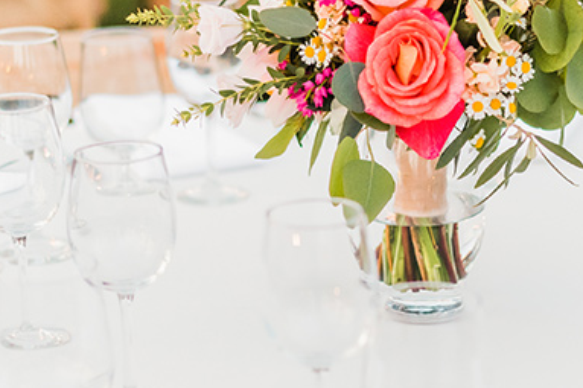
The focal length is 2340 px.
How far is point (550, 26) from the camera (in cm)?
164.1
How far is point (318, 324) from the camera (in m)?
1.449
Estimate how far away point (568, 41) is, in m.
1.646
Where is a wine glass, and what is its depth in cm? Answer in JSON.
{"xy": [318, 327], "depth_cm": 145.0}
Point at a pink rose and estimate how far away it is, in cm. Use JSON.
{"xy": [413, 69], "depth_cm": 158.4}
